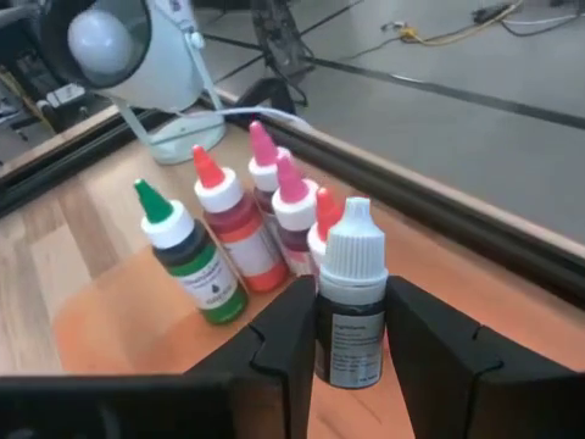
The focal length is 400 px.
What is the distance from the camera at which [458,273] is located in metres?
0.257

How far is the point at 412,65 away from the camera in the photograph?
2.298 meters

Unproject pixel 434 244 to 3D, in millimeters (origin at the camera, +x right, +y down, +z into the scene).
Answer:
(102, 18, 280)

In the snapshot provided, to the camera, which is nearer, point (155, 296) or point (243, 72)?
point (155, 296)

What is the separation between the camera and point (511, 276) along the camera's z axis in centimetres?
24.3

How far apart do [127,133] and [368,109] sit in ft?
5.661

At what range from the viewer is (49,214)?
1.586ft

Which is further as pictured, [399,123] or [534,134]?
[399,123]

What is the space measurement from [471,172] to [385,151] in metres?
0.397

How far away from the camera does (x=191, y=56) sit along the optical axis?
439 millimetres

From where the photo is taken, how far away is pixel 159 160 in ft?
1.612

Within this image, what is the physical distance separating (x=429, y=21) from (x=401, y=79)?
0.796 metres

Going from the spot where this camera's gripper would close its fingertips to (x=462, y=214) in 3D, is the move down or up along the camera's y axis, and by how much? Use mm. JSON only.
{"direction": "up", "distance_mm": 23}

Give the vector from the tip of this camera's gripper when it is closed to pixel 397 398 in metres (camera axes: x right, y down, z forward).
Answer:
(0.043, 0.079, 0.107)

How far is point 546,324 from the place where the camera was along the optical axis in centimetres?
21.6

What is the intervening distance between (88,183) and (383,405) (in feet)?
1.483

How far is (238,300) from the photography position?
28.0cm

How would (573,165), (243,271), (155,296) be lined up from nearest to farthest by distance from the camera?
(243,271) → (155,296) → (573,165)

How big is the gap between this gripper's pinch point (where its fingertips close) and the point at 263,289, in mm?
189

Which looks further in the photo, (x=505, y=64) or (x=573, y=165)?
(x=505, y=64)

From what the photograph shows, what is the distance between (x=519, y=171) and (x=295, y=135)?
1.341 m

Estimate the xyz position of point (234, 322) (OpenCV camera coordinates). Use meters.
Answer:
(-0.041, 0.073, 0.285)

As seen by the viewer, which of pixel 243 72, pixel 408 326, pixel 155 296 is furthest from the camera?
pixel 243 72

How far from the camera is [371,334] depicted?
95 millimetres

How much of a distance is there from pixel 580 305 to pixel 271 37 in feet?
8.041

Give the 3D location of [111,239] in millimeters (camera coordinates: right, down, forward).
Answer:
(-181, 20, 407)

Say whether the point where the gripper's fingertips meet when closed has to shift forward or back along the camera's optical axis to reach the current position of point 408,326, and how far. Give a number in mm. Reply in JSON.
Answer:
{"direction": "back", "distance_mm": 25}
